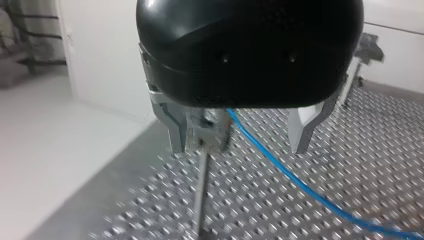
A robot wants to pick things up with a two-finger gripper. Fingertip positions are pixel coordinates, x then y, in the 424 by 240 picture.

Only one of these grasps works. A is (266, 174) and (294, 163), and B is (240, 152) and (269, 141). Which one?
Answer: B

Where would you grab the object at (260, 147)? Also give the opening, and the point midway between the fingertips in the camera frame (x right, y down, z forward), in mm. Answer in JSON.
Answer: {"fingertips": [[247, 150], [265, 143]], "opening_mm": 33, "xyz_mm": [55, 27, 398]}

